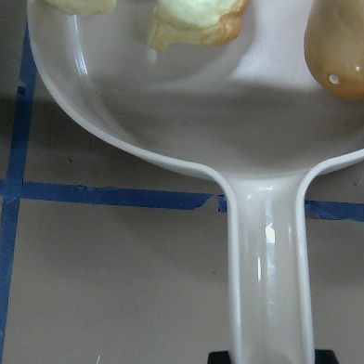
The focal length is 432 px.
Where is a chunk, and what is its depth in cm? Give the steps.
Location: (196, 18)
Opposite edges: (150, 25), (241, 25)
Span in pixels = 241 - 150 = 91 px
True span ≈ 4.8 cm
Distance from the camera = focal length × true span / span in pixels = 432 × 4.8 / 91 = 22.8 cm
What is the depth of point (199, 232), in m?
0.243
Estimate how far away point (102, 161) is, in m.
0.248
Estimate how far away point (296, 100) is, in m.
0.233
